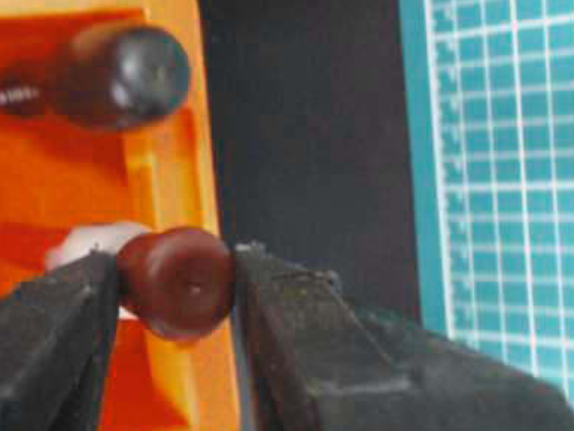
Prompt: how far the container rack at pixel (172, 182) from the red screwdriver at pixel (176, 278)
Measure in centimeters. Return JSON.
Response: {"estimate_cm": 4.8}

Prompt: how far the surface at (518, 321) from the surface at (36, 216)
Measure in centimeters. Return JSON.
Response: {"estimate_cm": 15.6}

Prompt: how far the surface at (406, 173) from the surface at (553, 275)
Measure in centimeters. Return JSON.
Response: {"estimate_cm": 6.2}

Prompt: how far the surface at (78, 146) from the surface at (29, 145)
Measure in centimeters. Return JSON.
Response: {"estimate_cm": 2.1}

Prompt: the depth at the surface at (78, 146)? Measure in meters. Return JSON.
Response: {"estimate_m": 0.255}

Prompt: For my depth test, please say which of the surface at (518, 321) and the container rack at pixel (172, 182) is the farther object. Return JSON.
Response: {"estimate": "surface at (518, 321)"}

